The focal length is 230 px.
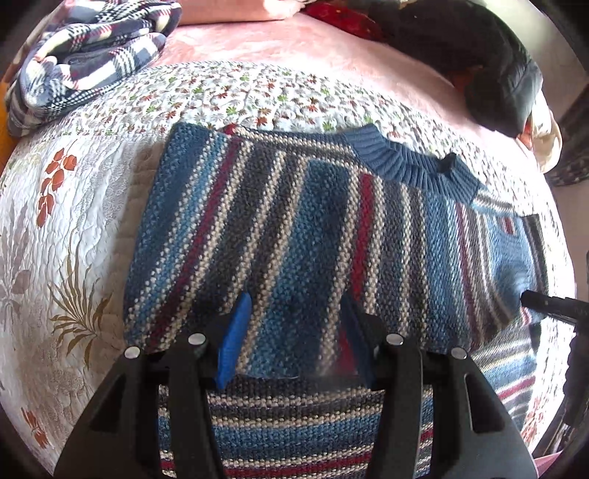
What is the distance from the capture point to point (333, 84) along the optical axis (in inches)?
9.48

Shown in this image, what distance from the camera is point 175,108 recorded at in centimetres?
18.5

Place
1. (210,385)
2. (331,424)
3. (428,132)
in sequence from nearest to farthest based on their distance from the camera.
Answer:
(210,385) → (331,424) → (428,132)

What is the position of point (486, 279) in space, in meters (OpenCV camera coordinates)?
(0.188, 0.037, 0.161)

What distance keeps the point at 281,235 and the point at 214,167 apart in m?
0.070

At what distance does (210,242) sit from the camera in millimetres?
134

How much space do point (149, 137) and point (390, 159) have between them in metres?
0.238

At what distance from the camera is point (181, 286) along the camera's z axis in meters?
0.122

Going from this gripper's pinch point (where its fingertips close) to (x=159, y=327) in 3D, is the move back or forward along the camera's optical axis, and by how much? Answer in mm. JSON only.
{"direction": "back", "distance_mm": 23}

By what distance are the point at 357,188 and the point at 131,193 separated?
18.7 cm

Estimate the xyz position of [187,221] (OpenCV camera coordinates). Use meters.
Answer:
(-0.069, -0.013, 0.132)

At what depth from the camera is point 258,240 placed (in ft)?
0.462

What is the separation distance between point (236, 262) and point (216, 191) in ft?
0.167

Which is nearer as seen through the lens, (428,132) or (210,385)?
(210,385)

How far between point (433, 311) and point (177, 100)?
1.040 ft

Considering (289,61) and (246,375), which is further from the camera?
(289,61)

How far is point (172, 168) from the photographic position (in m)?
0.135

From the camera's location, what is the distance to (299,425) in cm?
10.9

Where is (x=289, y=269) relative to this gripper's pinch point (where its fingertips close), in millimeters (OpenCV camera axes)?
(-4, -18, 8)

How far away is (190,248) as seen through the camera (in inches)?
5.10

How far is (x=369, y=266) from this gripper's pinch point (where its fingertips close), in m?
0.054

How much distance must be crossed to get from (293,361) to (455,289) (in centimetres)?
13.9

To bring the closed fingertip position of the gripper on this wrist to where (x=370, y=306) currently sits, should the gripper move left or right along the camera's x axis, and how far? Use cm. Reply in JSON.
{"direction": "right", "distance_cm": 4.8}

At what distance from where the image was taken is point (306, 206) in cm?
15.2

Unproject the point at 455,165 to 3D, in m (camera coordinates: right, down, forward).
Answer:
(0.195, -0.093, 0.214)

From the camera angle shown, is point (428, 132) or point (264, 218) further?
point (428, 132)

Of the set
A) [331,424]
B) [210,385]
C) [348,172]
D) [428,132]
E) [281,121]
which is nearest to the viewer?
[210,385]
